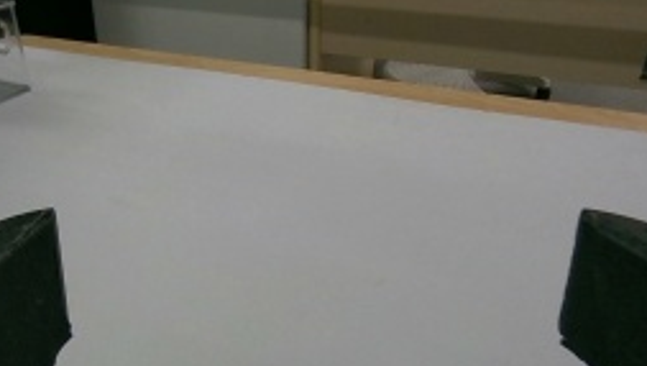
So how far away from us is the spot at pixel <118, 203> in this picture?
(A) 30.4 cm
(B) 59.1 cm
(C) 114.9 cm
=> A
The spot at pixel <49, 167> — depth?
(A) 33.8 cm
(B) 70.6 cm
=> A
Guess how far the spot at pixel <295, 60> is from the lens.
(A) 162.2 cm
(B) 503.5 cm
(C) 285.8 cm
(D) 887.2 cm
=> A
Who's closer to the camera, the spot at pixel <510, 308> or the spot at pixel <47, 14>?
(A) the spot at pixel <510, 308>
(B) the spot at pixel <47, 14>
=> A
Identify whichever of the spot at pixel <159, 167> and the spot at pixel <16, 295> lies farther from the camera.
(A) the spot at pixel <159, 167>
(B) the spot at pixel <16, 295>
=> A
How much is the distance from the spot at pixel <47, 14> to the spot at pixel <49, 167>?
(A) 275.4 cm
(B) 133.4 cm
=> B
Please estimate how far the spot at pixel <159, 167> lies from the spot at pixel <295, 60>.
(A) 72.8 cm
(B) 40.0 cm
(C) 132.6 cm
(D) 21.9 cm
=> C
